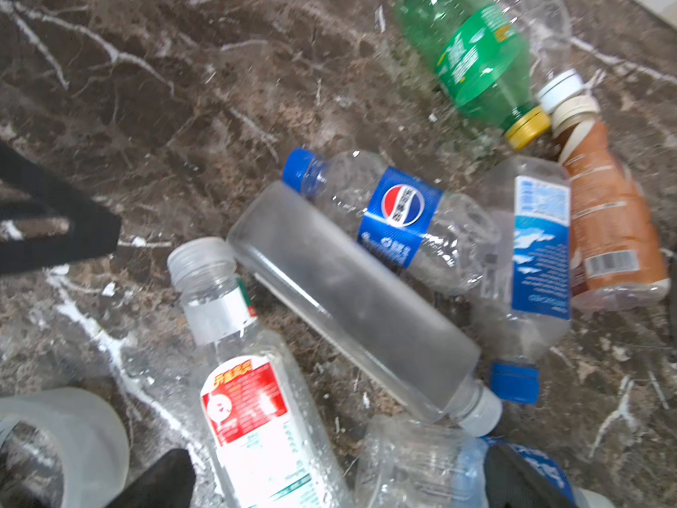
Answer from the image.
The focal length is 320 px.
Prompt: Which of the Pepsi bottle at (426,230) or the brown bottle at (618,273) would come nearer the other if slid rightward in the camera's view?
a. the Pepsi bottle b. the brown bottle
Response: a.

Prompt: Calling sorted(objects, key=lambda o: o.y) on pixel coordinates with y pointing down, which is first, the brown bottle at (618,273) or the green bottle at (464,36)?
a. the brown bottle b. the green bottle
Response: b.

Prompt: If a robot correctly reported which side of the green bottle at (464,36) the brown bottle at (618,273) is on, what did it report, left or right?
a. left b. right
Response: b.

